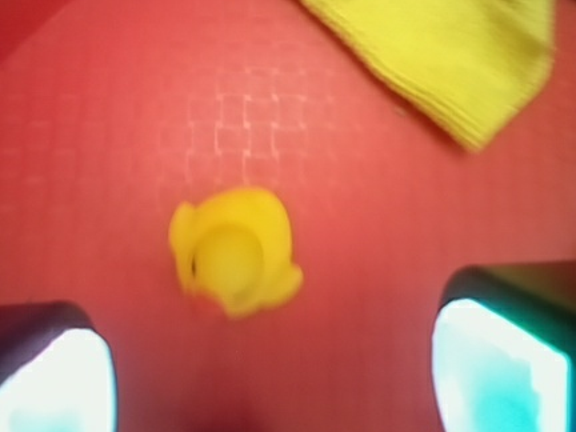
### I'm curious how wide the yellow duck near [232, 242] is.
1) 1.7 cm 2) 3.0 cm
2)

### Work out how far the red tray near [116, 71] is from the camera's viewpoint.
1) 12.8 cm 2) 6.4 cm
1)

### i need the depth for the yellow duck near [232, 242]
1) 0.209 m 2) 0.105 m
2)

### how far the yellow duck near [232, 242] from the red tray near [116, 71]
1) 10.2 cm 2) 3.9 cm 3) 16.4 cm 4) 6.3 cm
4)

